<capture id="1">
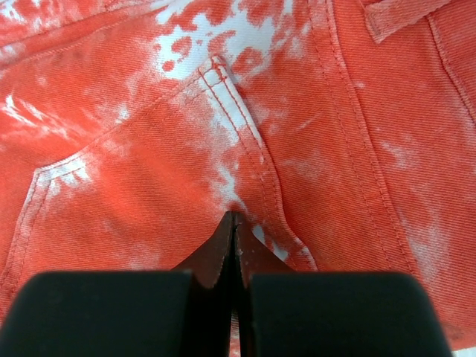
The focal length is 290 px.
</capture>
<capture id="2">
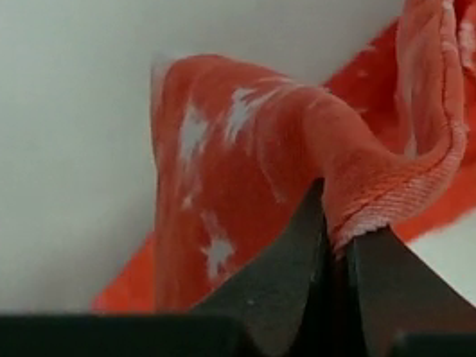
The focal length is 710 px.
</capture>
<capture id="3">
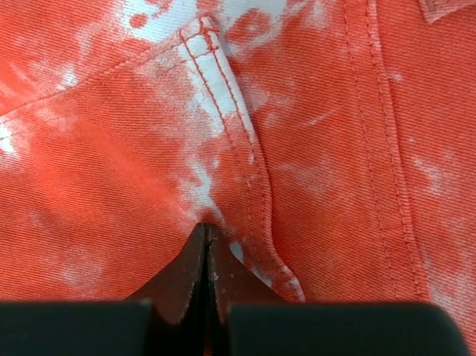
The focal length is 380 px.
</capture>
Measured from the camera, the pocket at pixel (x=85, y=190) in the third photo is 5.6 inches away.
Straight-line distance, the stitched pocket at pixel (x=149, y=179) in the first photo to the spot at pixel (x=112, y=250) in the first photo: 1.8 inches.
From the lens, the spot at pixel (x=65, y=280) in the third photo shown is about 5.7 inches away.
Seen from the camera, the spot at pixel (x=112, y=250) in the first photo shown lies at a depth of 6.2 inches.
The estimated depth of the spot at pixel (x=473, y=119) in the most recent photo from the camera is 4.9 inches.
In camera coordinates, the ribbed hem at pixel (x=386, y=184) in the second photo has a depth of 4.4 inches.
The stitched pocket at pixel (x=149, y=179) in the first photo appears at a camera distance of 5.9 inches.
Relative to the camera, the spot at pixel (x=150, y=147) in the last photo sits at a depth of 5.3 inches.
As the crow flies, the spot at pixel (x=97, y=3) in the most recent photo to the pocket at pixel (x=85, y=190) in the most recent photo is 2.6 inches.
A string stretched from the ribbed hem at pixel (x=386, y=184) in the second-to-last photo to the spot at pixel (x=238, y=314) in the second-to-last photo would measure 1.6 inches.
